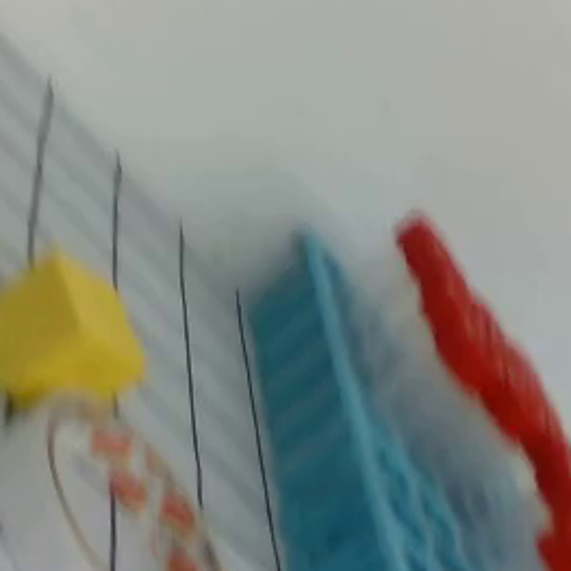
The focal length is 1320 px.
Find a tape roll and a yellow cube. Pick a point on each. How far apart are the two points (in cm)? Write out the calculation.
Tape roll: pixel (87, 496), depth ~ 41.4 cm
Yellow cube: pixel (53, 328), depth ~ 40.0 cm
Gap across the image ~ 5.3 cm
Depth gap = 41.4 - 40.0 = 1.4 cm
Straight-line distance = sqrt(gap across the image**2 + depth gap**2) = sqrt(5.3**2 + 1.4**2) = 5.5 cm
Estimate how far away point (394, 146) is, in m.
0.670
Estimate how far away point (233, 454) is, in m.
0.554
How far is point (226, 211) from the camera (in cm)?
68.3
